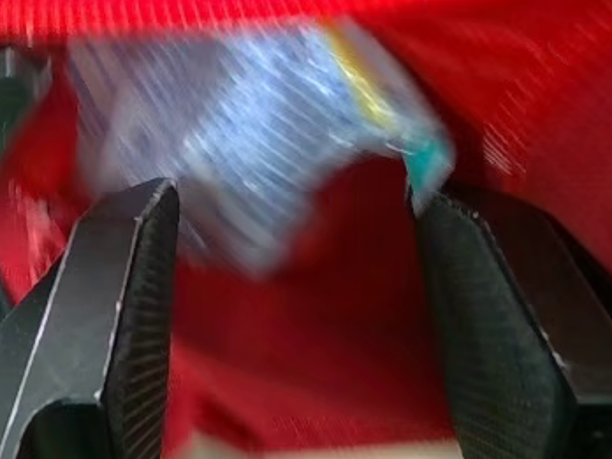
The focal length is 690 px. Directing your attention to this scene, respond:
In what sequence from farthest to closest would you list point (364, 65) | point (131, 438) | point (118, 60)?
point (118, 60) > point (364, 65) > point (131, 438)

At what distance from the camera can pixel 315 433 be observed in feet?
0.343

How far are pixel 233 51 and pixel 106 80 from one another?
2.5cm

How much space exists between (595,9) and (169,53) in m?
0.059

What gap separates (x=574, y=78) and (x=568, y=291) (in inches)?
0.90

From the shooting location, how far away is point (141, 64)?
104mm

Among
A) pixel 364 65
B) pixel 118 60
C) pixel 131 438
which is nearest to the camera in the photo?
pixel 131 438

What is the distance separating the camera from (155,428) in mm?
72

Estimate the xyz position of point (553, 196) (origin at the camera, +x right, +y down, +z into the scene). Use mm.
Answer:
(29, -4, 85)

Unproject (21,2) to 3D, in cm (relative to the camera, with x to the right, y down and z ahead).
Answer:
(-3.6, -2.9, 8.1)

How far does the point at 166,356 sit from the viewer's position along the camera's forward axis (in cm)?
7.7

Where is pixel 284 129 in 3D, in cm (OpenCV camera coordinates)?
(-0.3, -1.4, 9.3)

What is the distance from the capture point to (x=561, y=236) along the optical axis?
72 millimetres

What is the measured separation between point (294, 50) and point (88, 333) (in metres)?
0.046

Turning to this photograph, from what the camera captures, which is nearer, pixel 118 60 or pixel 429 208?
pixel 429 208

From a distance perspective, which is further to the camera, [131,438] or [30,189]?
[30,189]

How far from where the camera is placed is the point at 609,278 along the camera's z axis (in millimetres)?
69

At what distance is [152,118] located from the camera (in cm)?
10.6

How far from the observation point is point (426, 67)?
0.083 meters

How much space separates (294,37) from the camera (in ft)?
0.287

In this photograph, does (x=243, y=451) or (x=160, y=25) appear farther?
(x=243, y=451)
